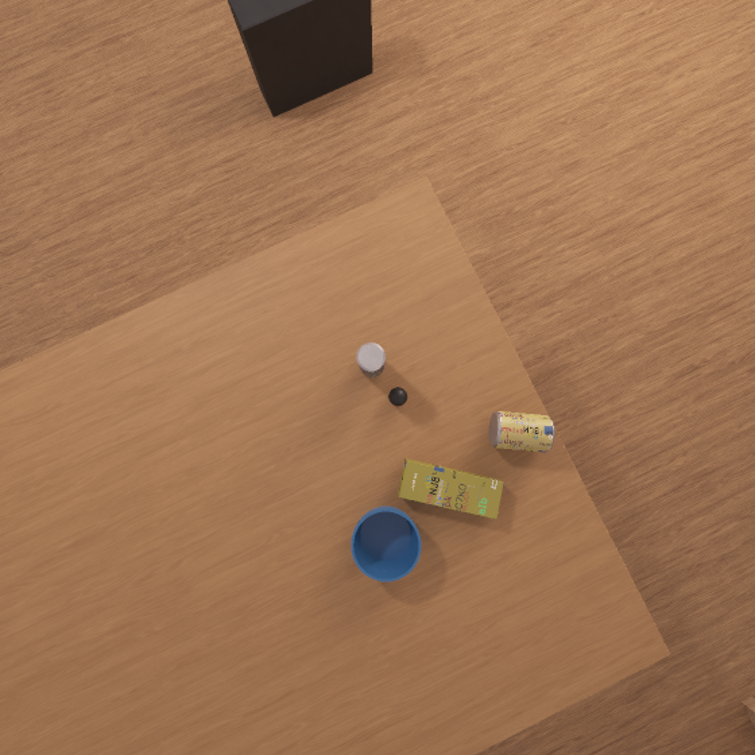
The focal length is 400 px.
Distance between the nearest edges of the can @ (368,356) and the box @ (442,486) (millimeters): 182
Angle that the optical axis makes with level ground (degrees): 85
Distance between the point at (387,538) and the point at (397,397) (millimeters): 293
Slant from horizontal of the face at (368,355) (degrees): 1
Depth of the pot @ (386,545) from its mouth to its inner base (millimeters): 66
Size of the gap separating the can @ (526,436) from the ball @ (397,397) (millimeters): 178
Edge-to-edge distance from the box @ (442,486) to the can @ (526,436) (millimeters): 62
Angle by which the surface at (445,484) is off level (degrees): 0
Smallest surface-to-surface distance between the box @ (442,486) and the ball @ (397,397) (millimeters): 110
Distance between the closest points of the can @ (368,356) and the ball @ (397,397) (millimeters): 41
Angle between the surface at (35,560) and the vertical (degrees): 90
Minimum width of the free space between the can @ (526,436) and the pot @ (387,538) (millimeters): 217
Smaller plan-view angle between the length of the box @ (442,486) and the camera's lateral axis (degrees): 12
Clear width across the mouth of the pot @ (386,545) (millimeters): 124
